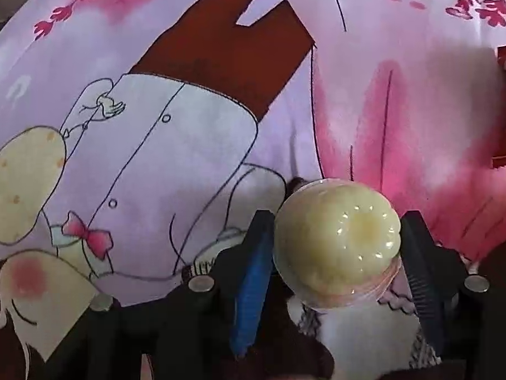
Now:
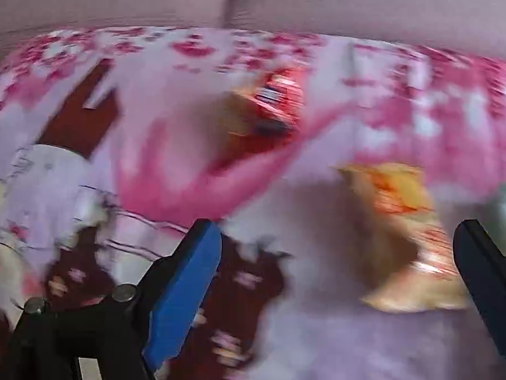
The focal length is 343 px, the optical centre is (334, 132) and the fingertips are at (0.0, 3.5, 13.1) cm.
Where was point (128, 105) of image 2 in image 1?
[318, 34]
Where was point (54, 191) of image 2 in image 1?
[181, 165]
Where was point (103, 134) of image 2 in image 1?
[286, 71]
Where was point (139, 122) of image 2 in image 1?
[351, 63]
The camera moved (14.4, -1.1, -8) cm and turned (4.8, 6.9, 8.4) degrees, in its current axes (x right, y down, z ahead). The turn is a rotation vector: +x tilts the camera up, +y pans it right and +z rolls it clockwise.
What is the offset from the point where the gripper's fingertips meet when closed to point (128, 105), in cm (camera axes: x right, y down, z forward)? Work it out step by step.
Match in image 1: (318, 34)
Lens distortion: too large to triangulate
Depth ≈ 25.5 cm
Right of the camera ≈ -17.7 cm
Down from the camera ≈ -2.3 cm
From the fingertips = (right, down, depth) − fingertips = (-17.7, -2.3, 25.5) − (0.0, 3.5, 13.1) = (-17.7, -5.8, 12.4) cm
Is that point where the fingertips would close? no
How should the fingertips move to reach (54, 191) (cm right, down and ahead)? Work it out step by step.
Match in image 1: (181, 165)
Lens distortion: too large to triangulate
Depth ≈ 19.7 cm
Right of the camera ≈ -21.7 cm
Down from the camera ≈ 4.5 cm
From the fingertips = (right, down, depth) − fingertips = (-21.7, 4.5, 19.7) − (0.0, 3.5, 13.1) = (-21.7, 1.0, 6.6) cm
Is that point where the fingertips would close? no
